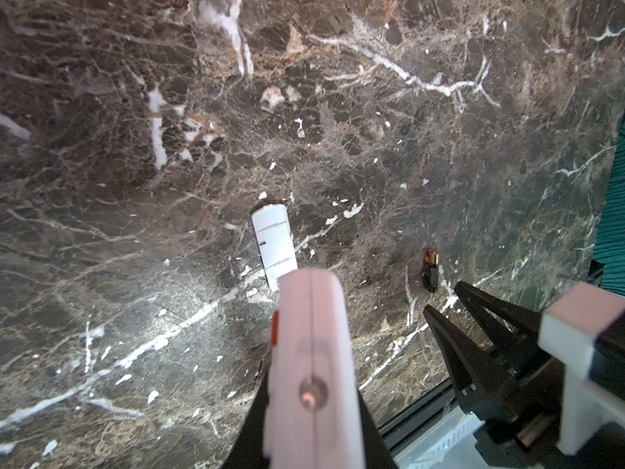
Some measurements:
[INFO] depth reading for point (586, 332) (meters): 0.124
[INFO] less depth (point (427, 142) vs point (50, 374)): point (50, 374)
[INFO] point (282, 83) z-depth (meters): 0.168
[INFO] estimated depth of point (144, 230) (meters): 0.151
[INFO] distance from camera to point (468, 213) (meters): 0.298
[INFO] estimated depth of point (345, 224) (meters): 0.220
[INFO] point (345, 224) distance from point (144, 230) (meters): 0.143
